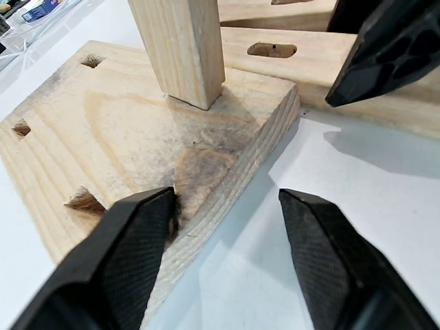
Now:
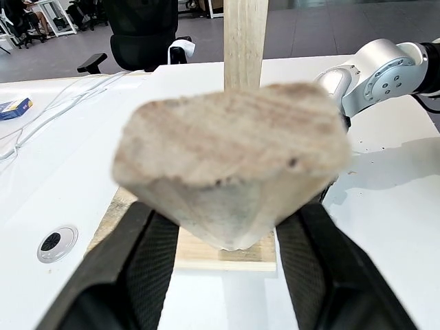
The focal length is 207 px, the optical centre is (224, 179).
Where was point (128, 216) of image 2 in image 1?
on the gripper
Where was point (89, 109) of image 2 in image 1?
out of view
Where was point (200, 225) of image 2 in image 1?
moved
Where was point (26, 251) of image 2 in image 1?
out of view
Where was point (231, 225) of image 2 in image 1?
moved
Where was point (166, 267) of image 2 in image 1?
on the gripper
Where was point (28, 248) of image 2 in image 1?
out of view
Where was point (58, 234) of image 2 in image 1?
out of view
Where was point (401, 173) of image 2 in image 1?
out of view
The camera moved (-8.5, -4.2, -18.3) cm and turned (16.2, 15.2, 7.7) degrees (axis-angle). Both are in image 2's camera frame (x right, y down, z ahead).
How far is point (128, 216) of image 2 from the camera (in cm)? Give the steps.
Match in image 1: it moves with the camera, so can't triangulate
Depth by eye ≈ 6.6 cm
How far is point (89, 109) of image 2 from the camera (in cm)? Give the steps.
Match in image 1: out of view, so can't triangulate
Depth by eye ≈ 53.6 cm
